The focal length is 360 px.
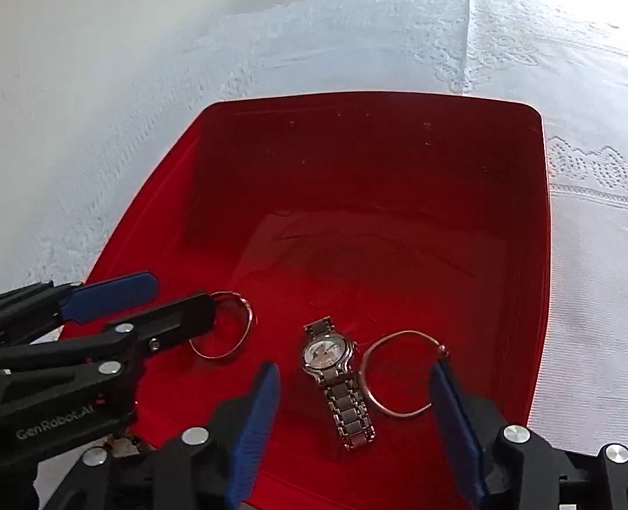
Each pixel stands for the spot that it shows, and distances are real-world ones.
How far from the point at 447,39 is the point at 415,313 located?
353mm

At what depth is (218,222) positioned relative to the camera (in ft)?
0.937

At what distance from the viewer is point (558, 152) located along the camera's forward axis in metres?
0.222

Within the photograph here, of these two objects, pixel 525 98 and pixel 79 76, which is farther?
pixel 79 76

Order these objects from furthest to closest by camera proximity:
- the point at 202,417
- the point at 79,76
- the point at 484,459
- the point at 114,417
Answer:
the point at 79,76
the point at 202,417
the point at 114,417
the point at 484,459

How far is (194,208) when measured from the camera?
28.6 centimetres

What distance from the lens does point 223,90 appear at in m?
0.431

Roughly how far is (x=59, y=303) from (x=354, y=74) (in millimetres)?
347

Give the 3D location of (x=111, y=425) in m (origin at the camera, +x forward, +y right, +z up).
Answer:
(0.087, -0.063, -0.050)

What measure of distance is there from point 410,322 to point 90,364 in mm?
160

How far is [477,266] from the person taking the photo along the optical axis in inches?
7.77

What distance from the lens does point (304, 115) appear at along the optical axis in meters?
0.247

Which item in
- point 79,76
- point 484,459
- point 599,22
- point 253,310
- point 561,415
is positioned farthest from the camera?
point 79,76

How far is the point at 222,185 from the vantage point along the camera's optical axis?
0.300 m

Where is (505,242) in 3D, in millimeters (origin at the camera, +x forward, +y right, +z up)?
(198, 117, 9)

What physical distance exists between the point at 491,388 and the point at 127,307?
0.199m

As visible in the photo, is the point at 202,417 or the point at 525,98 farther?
the point at 525,98

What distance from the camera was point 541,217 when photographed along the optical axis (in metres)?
0.135

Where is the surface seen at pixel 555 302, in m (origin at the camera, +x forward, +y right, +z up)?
(0.168, 0.135, -0.025)

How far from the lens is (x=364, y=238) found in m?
0.234

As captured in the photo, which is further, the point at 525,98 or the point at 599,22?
the point at 599,22

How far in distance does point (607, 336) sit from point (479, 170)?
136 millimetres

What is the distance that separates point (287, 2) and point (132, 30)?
32.5cm
